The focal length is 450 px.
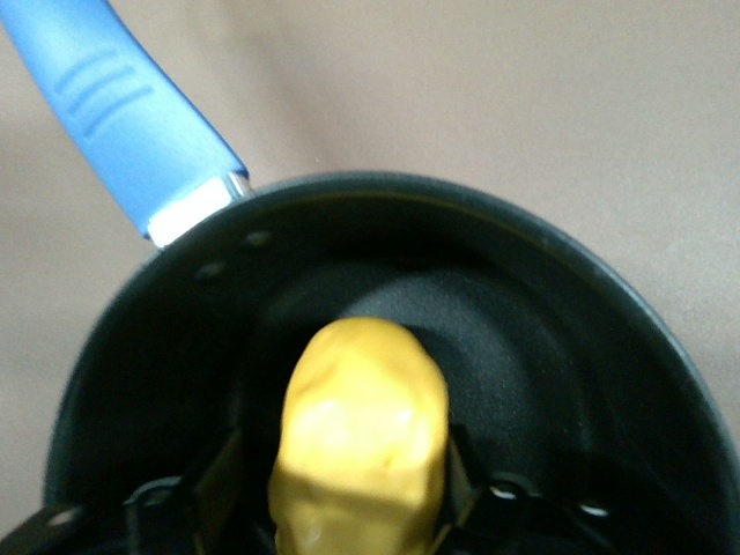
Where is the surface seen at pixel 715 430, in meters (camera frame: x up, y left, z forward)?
(-0.029, -0.067, 0.086)

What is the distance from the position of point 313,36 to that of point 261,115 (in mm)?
43

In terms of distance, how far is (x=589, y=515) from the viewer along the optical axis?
99 mm

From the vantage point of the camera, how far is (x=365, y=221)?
134 millimetres

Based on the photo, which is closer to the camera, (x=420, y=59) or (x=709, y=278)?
(x=709, y=278)

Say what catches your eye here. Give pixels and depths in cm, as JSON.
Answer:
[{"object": "saucepan", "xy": [555, 382], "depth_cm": 16.7}, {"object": "potato", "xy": [361, 445], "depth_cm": 13.2}, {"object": "handle", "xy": [121, 115], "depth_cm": 11.9}]

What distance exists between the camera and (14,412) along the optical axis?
0.228 metres

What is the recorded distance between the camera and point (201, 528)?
0.356 ft

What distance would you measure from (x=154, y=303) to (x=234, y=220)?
0.037m

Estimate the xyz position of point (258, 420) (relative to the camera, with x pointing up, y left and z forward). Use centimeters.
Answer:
(-5.9, 4.8, 18.8)

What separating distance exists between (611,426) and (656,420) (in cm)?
4.4

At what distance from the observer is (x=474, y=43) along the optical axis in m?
0.187

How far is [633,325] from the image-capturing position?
9.2cm

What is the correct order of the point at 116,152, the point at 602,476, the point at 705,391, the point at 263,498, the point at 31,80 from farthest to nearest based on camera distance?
the point at 31,80 > the point at 263,498 > the point at 602,476 > the point at 116,152 > the point at 705,391

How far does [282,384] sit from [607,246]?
0.141 metres

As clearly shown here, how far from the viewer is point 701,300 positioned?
0.162m

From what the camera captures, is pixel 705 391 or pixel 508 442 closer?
pixel 705 391

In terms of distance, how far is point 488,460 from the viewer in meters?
0.172
